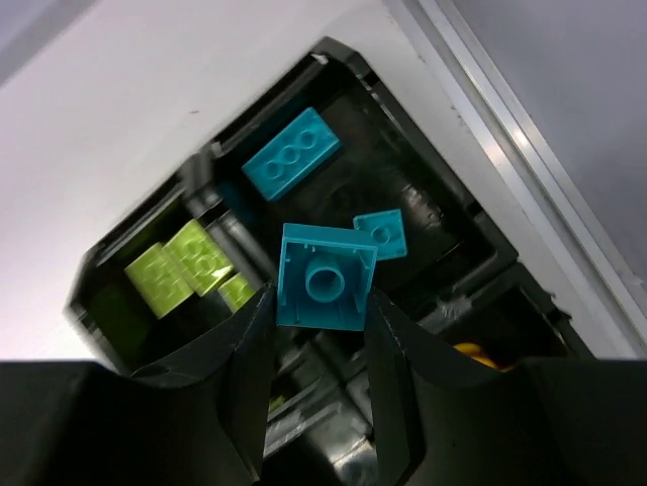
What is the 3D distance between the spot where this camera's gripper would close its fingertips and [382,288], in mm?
155

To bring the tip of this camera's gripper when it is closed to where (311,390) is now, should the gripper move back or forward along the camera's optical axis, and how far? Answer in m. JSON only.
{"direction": "forward", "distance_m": 0.081}

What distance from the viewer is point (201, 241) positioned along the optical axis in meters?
0.291

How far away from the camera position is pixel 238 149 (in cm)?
27.0

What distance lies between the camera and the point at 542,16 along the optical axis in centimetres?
25.5

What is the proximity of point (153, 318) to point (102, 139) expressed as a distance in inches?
6.10

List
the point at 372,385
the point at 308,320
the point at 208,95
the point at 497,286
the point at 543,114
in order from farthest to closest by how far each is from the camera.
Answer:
1. the point at 208,95
2. the point at 543,114
3. the point at 497,286
4. the point at 308,320
5. the point at 372,385

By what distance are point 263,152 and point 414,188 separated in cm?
11.1

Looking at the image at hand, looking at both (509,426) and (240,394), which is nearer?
(509,426)

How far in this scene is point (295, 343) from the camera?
9.04 inches

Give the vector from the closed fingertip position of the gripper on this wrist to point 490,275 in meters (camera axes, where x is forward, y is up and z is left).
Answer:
(0.062, 0.002, -0.091)

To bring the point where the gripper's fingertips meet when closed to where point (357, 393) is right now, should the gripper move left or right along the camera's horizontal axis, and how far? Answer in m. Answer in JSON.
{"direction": "right", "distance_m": 0.021}

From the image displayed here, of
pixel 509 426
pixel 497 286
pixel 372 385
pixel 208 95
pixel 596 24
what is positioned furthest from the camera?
pixel 208 95

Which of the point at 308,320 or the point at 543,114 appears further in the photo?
the point at 543,114

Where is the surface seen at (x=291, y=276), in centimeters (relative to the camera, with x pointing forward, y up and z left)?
(14.5, -1.3, 1.0)

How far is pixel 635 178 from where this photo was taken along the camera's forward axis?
0.826ft

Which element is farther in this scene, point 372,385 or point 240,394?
point 372,385

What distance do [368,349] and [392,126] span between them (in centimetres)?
14.0

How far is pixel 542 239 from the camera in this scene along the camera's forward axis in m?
0.284

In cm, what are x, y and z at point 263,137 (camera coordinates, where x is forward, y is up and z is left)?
(27.5, 7.2, 3.9)

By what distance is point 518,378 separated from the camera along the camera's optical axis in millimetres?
37

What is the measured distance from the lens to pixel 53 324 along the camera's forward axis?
0.347 metres

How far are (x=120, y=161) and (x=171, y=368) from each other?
0.982ft

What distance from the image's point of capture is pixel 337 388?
0.747 ft

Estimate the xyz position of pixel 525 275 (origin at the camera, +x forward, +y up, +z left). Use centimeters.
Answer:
(20.9, -1.8, -10.9)

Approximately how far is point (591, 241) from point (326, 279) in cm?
23.7

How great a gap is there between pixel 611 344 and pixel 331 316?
255mm
